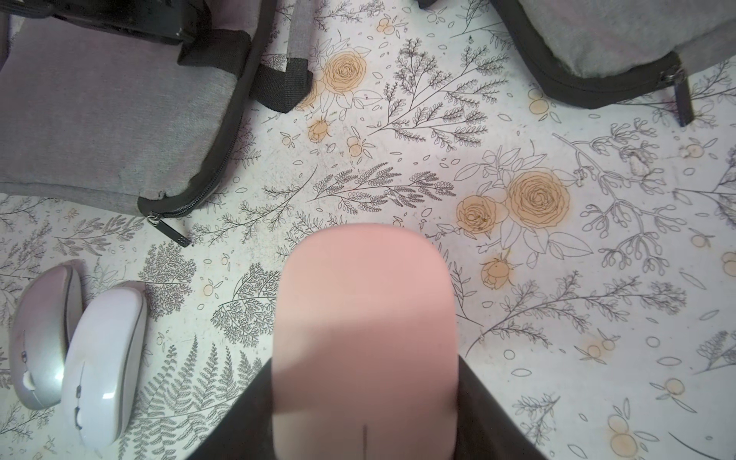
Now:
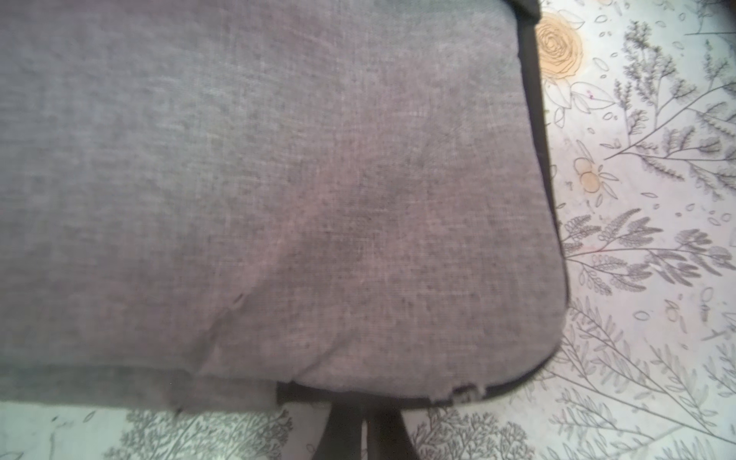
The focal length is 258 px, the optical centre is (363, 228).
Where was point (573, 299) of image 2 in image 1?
[332, 216]
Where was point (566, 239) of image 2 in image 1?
[334, 184]
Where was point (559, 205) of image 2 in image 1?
[333, 165]
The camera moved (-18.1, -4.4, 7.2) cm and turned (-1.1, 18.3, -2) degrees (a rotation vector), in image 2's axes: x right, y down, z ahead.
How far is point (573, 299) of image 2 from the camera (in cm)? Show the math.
Match in image 1: (332, 216)
Lens distortion: small
Without the rotation = (332, 216) rotated by (1.1, -18.3, 2) degrees = (242, 207)
Shift in x = 242 − 573 = -331 px
Pixels from centre = 242 − 363 = -121 px
Depth = (focal length × move right − pixels from centre × move ahead) ÷ shift = (258 × (-18.1) − (-121) × 7.2) ÷ (-331) = (-4669.8 − (-871.2)) ÷ (-331) = -3798.6 ÷ (-331) = 11.5 cm
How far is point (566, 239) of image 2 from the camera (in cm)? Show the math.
Match in image 1: (334, 184)
Lens distortion: small
Without the rotation = (334, 184) rotated by (1.1, -18.3, 2) degrees = (246, 172)
Shift in x = 246 − 566 = -320 px
Pixels from centre = 246 − 363 = -117 px
Depth = (focal length × move right − pixels from centre × move ahead) ÷ shift = (258 × (-18.1) − (-117) × 7.2) ÷ (-320) = (-4669.8 − (-842.4)) ÷ (-320) = -3827.4 ÷ (-320) = 12.0 cm
